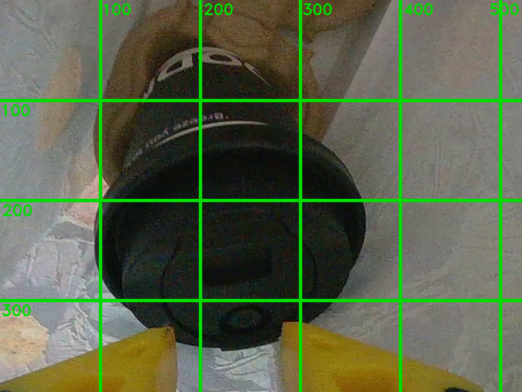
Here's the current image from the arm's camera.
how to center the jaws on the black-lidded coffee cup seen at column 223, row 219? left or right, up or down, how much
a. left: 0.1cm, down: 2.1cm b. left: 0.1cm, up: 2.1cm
b
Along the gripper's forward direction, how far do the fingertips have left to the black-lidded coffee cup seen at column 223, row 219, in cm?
1.9cm
